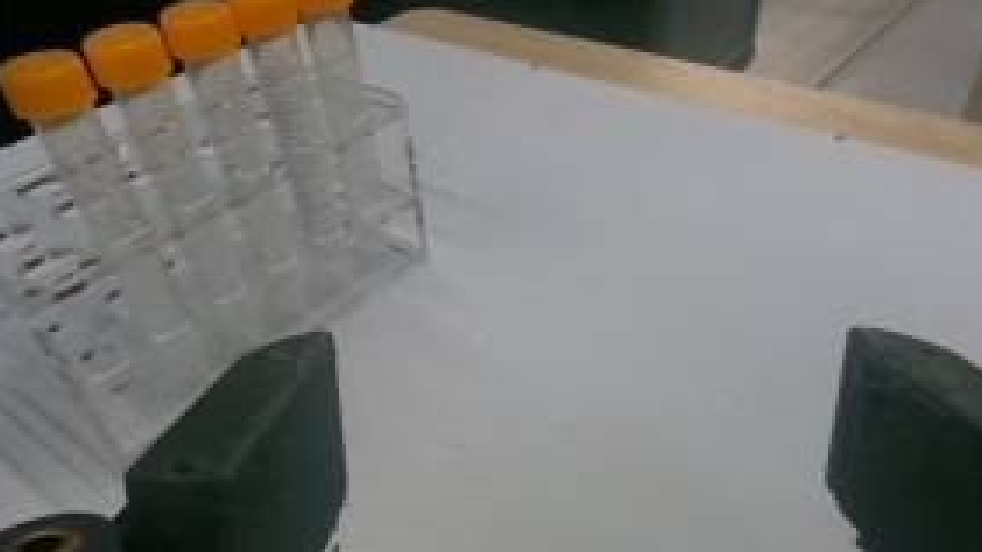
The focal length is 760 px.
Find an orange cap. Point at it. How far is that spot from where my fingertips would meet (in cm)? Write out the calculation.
Where the fingertips would meet: at (593, 431), depth ≈ 11.2 cm
Orange cap: at (43, 78), depth ≈ 19.5 cm
Ahead = object depth − fingertip depth = 19.5 − 11.2 = 8.3 cm
Right of the fingertips ≈ -13.6 cm
Down from the fingertips ≈ -8.6 cm
Distance = √(ahead² + right² + down²) = √(8.3² + (-13.6)² + (-8.6)²) = 18.1 cm
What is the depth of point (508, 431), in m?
0.263
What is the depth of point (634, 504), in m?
0.238
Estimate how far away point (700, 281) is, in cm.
31.9
